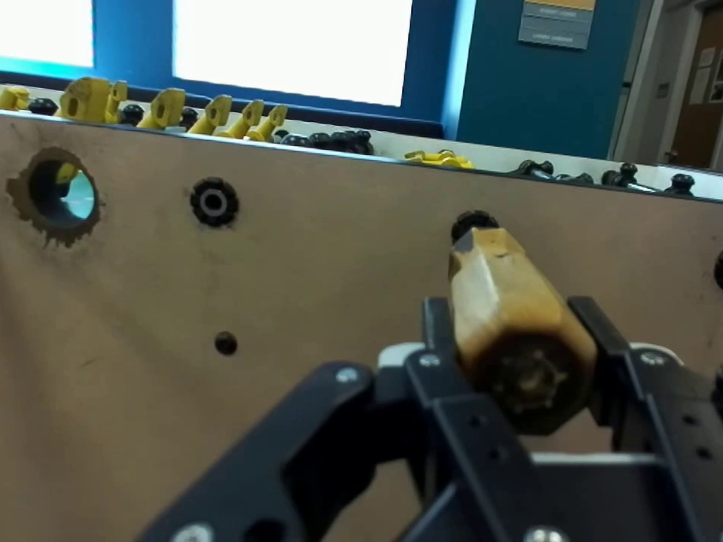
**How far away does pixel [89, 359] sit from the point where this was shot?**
about 0.347m

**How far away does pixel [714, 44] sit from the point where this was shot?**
about 3.762m

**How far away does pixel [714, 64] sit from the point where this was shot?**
about 3.721m

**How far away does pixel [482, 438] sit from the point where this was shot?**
about 0.091m

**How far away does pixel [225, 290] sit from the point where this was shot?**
about 0.329m

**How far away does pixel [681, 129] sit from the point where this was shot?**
about 3.964m

